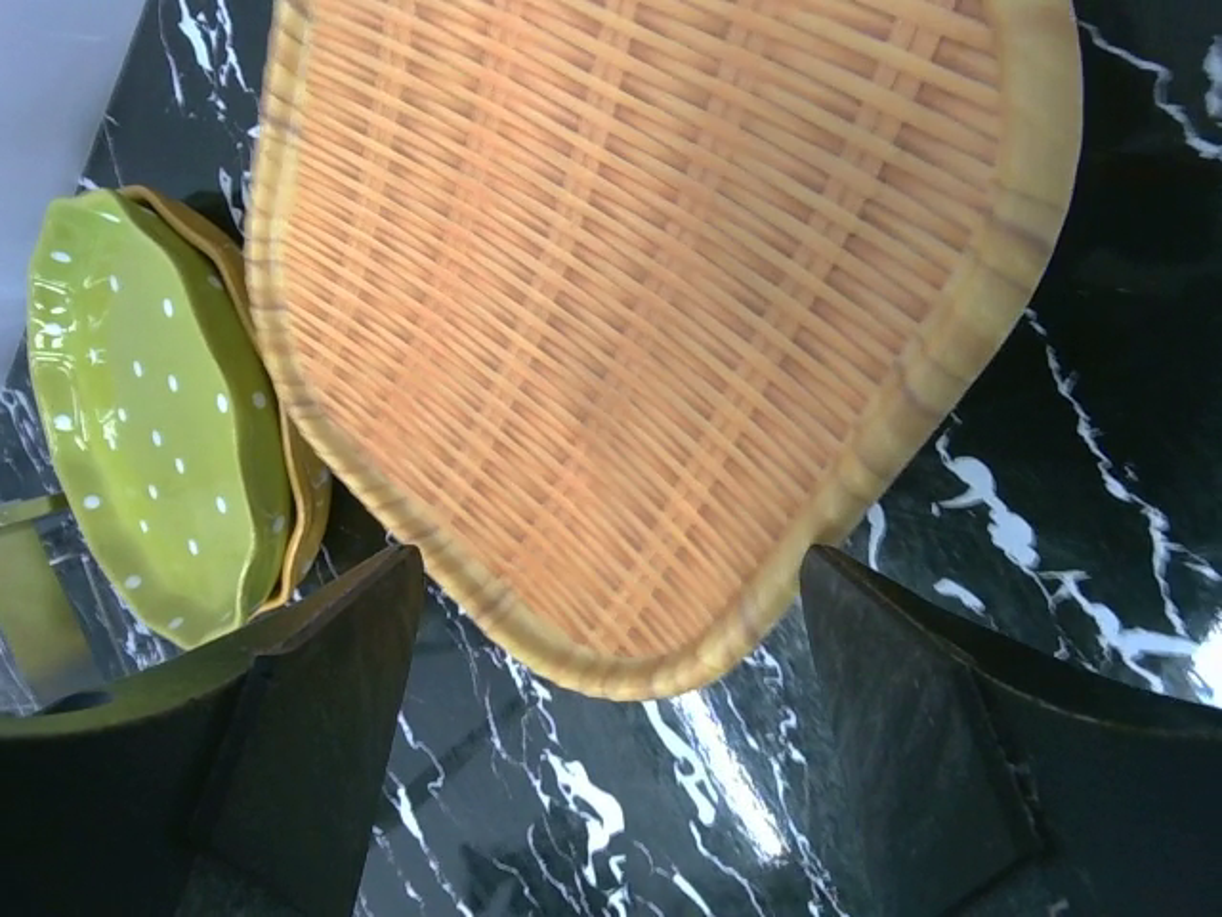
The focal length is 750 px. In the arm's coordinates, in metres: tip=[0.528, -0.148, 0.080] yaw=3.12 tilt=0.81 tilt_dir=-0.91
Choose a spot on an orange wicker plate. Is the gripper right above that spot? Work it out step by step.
Orange wicker plate: pixel (625, 285)
Spot straight below the gripper: (691, 515)
Error right in the picture ≈ -0.021 m
Error up in the picture ≈ 0.052 m
Picture right, in the arm's axes = (cos(yaw), sin(yaw)) = (cos(3.12), sin(3.12)) = (-1.000, 0.022)
Picture up, in the arm's axes = (-sin(yaw), cos(yaw)) = (-0.022, -1.000)
Move = error right × picture right + error up × picture up = -0.021 × (-1.000, 0.022) + 0.052 × (-0.022, -1.000) = (0.020, -0.052) m
New position = tip + move = (0.528, -0.148) + (0.020, -0.052) = (0.548, -0.200) m
Distance to move = √(0.020² + (-0.052)²) = 0.056 m
Lined up (within 0.02 m)? 0.056 ≥ 0.02, so no
